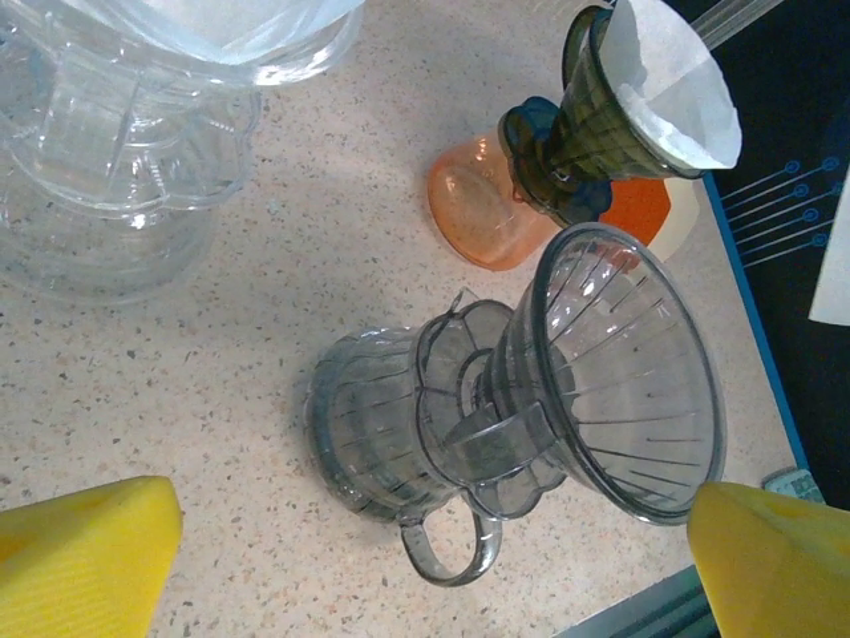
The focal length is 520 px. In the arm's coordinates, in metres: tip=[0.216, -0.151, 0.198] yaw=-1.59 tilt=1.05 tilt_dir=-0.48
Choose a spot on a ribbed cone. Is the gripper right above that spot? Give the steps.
Ribbed cone: pixel (610, 372)
Where the gripper would land: (179, 527)
Gap right in the picture ≈ 0.134 m
Gap up in the picture ≈ 0.065 m
Picture right, in the arm's axes = (cos(yaw), sin(yaw)) = (cos(-1.59), sin(-1.59)) = (-0.019, -1.000)
Picture up, in the arm's axes = (-sin(yaw), cos(yaw)) = (1.000, -0.019)
Move = gap right × picture right + gap up × picture up = 0.134 × (-0.019, -1.000) + 0.065 × (1.000, -0.019) = (0.062, -0.135) m
Target = tip + move = (0.216, -0.151) + (0.062, -0.135) = (0.278, -0.286) m
Length of the move = √(0.062² + (-0.135)²) = 0.149 m
Lined up (within 0.02 m)? 0.149 ≥ 0.02, so no
